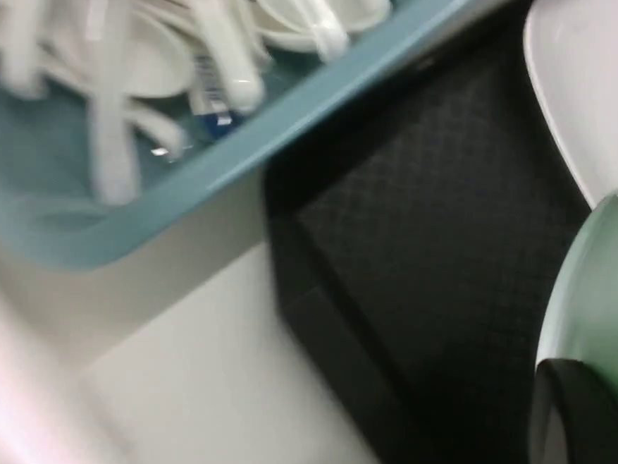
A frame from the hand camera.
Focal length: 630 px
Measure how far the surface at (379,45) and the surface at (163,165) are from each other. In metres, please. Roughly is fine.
Roughly 0.12 metres
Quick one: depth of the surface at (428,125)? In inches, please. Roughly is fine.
Roughly 13 inches
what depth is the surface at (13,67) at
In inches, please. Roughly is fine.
Roughly 11 inches
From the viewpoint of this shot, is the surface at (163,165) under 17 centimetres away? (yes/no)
No
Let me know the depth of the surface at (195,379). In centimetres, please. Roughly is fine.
Roughly 31 centimetres
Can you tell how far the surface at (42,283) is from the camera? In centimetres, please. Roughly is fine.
Roughly 31 centimetres
